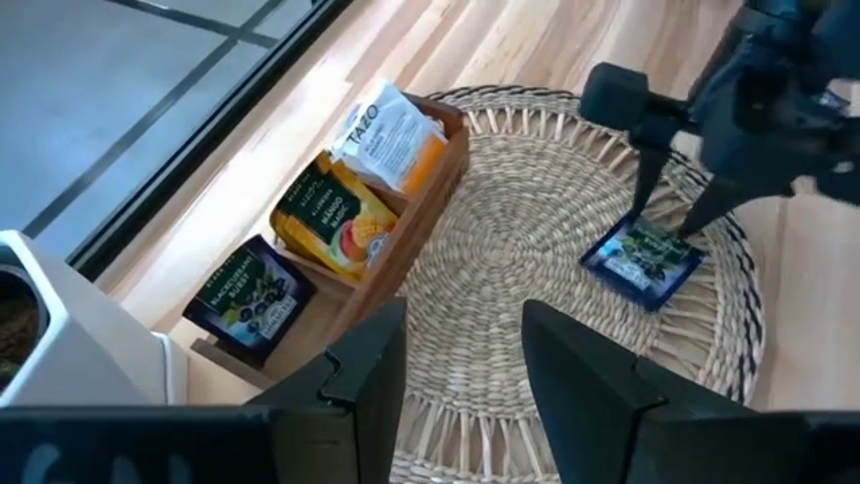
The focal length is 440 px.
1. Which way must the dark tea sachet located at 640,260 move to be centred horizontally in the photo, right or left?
Left.
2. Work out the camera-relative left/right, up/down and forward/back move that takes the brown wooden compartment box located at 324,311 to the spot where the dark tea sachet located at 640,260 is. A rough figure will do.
Right: 0.23 meters / up: 0.04 meters / forward: 0.01 meters.
